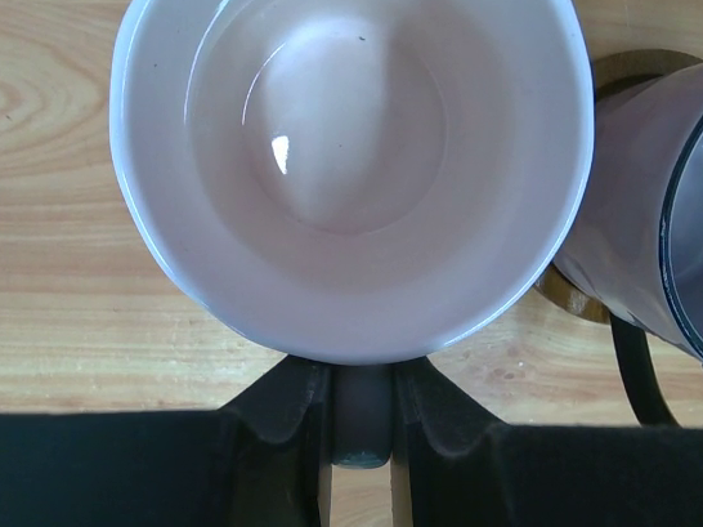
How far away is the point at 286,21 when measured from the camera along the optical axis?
0.121 meters

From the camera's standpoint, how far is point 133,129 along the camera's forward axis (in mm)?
92

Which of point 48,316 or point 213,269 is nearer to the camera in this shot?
point 213,269

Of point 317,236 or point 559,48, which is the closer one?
point 559,48

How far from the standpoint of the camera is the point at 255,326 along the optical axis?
10.1 centimetres

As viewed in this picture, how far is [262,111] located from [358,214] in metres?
0.037

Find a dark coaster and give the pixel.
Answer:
(578, 300)

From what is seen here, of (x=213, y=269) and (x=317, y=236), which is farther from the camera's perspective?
(x=317, y=236)

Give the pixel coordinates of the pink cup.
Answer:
(353, 148)

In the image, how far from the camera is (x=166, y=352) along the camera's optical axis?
21.1 cm

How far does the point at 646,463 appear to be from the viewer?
32 millimetres

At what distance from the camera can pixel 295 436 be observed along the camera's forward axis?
0.062 m

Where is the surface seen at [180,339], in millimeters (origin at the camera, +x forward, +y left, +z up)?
(210, 71, -32)

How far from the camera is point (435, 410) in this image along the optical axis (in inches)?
3.16

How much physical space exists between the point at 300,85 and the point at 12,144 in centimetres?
13.0

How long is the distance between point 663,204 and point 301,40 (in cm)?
9.5

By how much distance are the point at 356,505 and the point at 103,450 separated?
221 millimetres

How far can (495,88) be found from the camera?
0.112m

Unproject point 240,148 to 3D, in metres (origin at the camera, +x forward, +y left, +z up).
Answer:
(0.128, 0.028, 0.029)
